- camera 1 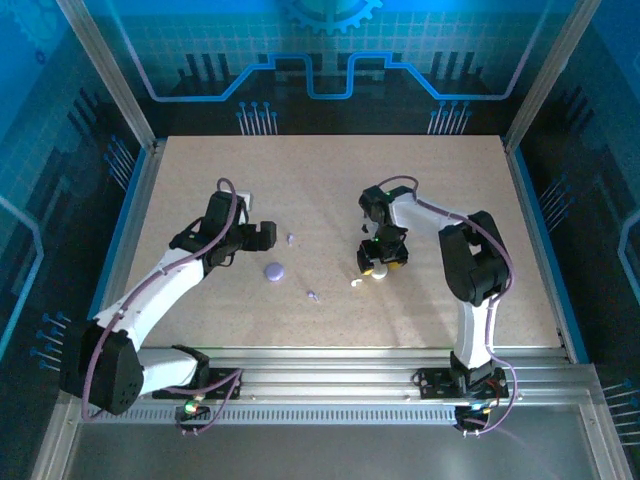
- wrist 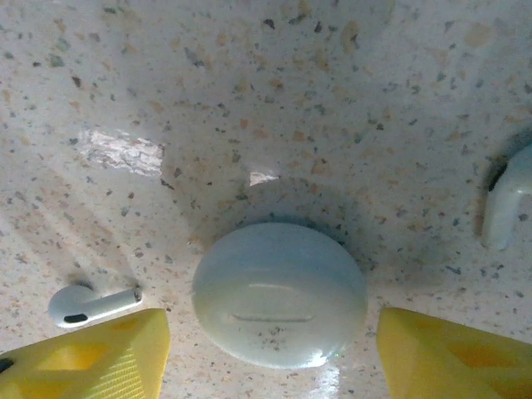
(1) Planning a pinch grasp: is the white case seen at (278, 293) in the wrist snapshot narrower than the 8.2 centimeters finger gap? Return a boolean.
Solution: True
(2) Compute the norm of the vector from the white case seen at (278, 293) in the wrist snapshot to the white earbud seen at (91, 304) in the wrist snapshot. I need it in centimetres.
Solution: 6.9 centimeters.
